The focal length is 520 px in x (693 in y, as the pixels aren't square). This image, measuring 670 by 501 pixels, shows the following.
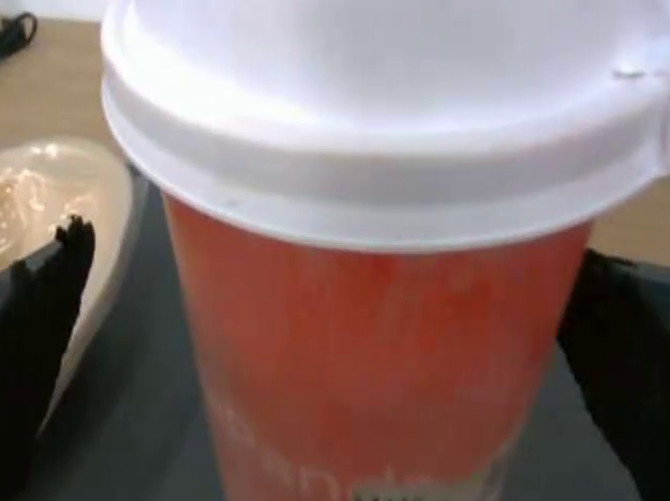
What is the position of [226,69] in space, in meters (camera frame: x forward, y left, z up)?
(0.067, 0.014, 0.018)

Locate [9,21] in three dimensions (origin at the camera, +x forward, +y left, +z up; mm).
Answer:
(560, 381, 202)

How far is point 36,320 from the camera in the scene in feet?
0.294

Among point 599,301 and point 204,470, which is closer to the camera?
point 599,301

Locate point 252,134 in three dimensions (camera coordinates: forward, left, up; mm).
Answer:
(61, 10, 10)

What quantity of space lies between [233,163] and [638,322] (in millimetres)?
77

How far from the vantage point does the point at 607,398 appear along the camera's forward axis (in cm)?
10.7

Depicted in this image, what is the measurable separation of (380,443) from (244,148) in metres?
0.041

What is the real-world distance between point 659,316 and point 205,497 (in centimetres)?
18.9

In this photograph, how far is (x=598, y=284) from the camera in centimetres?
10.7

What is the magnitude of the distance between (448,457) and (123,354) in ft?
0.775

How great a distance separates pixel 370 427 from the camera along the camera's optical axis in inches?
3.15

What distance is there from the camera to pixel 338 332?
0.233 ft

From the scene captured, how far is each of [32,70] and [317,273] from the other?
1.922 ft

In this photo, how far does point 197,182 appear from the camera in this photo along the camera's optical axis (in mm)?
66

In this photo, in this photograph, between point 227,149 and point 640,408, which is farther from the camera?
point 640,408

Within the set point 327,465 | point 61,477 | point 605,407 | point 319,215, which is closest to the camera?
point 319,215

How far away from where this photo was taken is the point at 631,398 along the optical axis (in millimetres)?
101

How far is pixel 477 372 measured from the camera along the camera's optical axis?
0.078 metres

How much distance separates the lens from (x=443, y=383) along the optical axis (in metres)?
0.077

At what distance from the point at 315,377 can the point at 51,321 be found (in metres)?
0.055

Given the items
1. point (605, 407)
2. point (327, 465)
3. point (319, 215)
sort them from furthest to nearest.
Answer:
point (605, 407) → point (327, 465) → point (319, 215)

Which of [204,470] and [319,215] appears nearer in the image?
[319,215]
